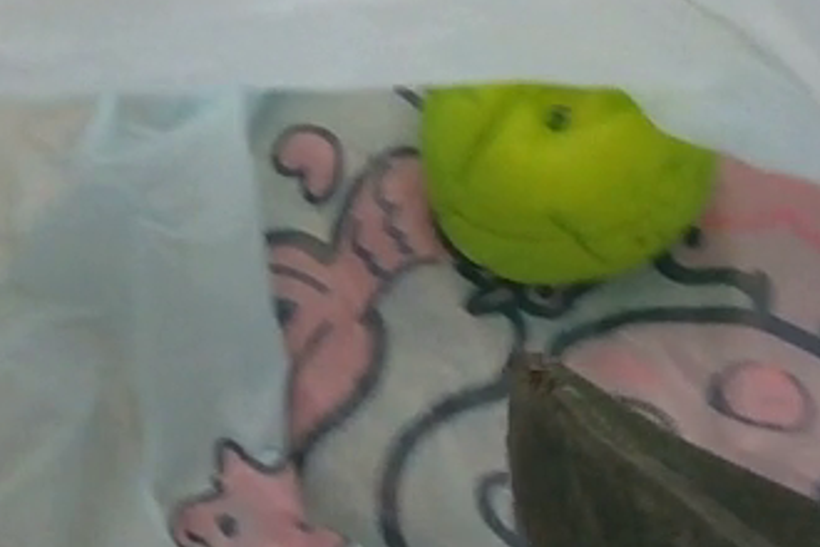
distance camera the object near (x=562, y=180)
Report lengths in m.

0.217 meters.

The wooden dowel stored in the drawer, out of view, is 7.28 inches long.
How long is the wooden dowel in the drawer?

The wooden dowel is 7.28 inches long.

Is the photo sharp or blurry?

The photo is rather blurry, with soft edges and little fine detail.

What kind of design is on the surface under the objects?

It has pink cartoon-style shapes drawn with thick dark outlines on a pale background.

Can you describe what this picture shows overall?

A bright yellow-green object with a rounded lower edge rests on a pale surface printed with pink cartoon drawings. Whitish, sheet-like material covers the top and left of the view. A dark, pointed piece, probably part of the gripper, reaches in from the lower right.

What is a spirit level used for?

A spirit level is used to check whether a surface is perfectly horizontal or vertical.

